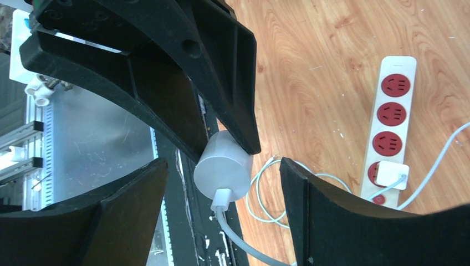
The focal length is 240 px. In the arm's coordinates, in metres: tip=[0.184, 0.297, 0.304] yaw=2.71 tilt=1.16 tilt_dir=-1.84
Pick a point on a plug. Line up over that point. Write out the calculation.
Plug: pixel (223, 170)
Where the gripper would land: (223, 163)
Error right in the image ≈ 0.003 m
Error up in the image ≈ -0.005 m
Image right, in the arm's axes = (cos(yaw), sin(yaw)) = (cos(2.71), sin(2.71)) = (-0.908, 0.418)
Image up, in the arm's axes = (-sin(yaw), cos(yaw)) = (-0.418, -0.908)
Move = error right × image right + error up × image up = 0.003 × (-0.908, 0.418) + (-0.005) × (-0.418, -0.908) = (-0.001, 0.006) m
Target = tip + move = (0.184, 0.297) + (-0.001, 0.006) = (0.183, 0.303) m
Distance to move = √((-0.001)² + 0.006²) = 0.006 m
Already lined up (within 0.02 m)? 0.006 < 0.02, so yes
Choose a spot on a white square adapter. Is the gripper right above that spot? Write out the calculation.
White square adapter: pixel (389, 174)
Where the gripper would land: (223, 163)
Error right in the image ≈ 0.140 m
Error up in the image ≈ 0.006 m (measured in the arm's xy plane; from this camera angle, the point appears below the landing spot)
Image right, in the arm's axes = (cos(yaw), sin(yaw)) = (cos(2.71), sin(2.71)) = (-0.908, 0.418)
Image up, in the arm's axes = (-sin(yaw), cos(yaw)) = (-0.418, -0.908)
Move = error right × image right + error up × image up = 0.140 × (-0.908, 0.418) + 0.006 × (-0.418, -0.908) = (-0.130, 0.053) m
Target = tip + move = (0.184, 0.297) + (-0.130, 0.053) = (0.054, 0.350) m
Distance to move = √((-0.130)² + 0.053²) = 0.140 m
Lined up (within 0.02 m)? 0.140 ≥ 0.02, so no
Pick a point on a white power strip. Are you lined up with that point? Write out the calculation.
White power strip: pixel (391, 111)
Where the gripper would land: (223, 163)
Error right in the image ≈ 0.162 m
Error up in the image ≈ 0.100 m
Image right, in the arm's axes = (cos(yaw), sin(yaw)) = (cos(2.71), sin(2.71)) = (-0.908, 0.418)
Image up, in the arm's axes = (-sin(yaw), cos(yaw)) = (-0.418, -0.908)
Move = error right × image right + error up × image up = 0.162 × (-0.908, 0.418) + 0.100 × (-0.418, -0.908) = (-0.189, -0.023) m
Target = tip + move = (0.184, 0.297) + (-0.189, -0.023) = (-0.005, 0.274) m
Distance to move = √((-0.189)² + (-0.023)²) = 0.190 m
Lined up (within 0.02 m)? 0.190 ≥ 0.02, so no
